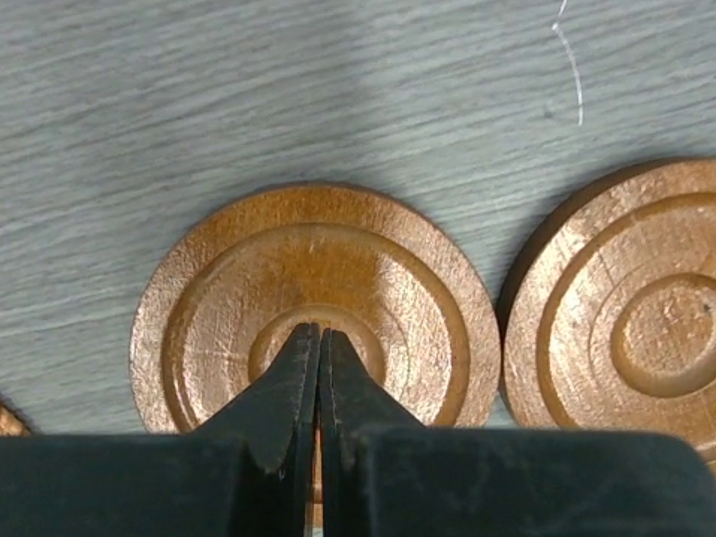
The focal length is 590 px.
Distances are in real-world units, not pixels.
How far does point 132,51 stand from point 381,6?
0.068 m

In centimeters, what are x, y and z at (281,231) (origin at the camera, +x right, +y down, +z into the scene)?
(-2.1, -1.0, 16.1)

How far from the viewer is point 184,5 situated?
15.3 cm

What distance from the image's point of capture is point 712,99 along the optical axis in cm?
17.3

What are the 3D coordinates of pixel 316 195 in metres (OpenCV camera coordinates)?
(-0.011, -0.020, 0.157)

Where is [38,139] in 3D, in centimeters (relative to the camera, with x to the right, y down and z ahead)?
(-8.9, -3.6, 15.8)

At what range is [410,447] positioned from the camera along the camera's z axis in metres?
0.034

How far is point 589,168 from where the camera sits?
174 millimetres

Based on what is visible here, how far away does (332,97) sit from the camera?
162mm

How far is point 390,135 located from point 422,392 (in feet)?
0.251

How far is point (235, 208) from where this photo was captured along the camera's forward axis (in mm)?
156

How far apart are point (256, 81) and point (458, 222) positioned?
0.231ft

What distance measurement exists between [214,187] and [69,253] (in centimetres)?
4.7

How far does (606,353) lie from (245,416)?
133 mm

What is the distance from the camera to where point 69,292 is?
169mm

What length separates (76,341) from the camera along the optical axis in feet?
0.569

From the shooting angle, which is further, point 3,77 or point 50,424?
point 50,424

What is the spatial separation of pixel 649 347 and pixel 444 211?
77 mm

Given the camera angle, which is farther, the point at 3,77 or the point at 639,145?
the point at 639,145

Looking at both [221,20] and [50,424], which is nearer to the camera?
[221,20]

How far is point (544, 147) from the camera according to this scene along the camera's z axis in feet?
0.563
